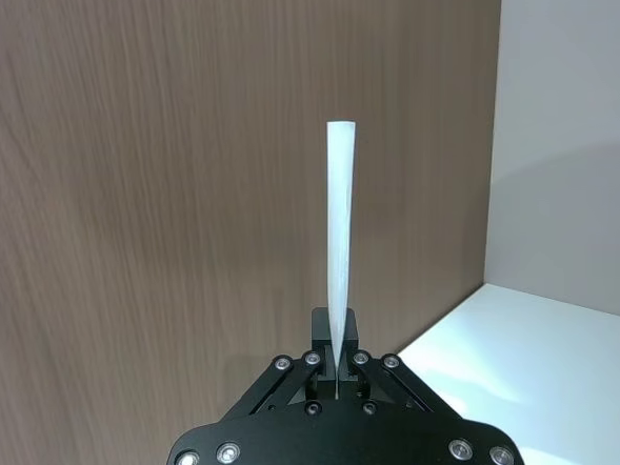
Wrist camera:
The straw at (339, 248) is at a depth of 16 cm.
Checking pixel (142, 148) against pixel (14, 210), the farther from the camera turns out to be pixel (142, 148).
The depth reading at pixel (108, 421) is 27 cm.
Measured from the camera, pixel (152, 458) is 30 cm away.
